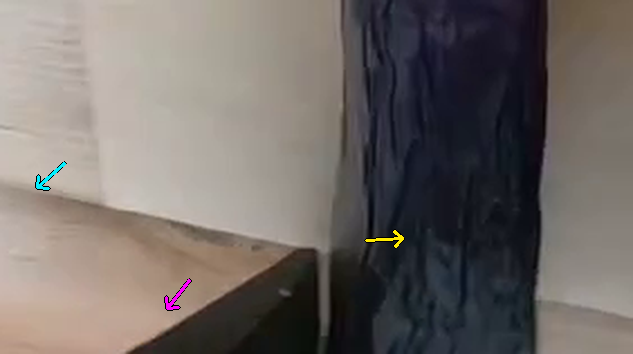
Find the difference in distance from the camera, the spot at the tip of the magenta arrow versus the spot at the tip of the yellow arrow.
1.9 inches

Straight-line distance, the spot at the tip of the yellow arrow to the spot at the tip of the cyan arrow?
2.7 inches

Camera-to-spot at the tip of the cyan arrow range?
5.1 inches

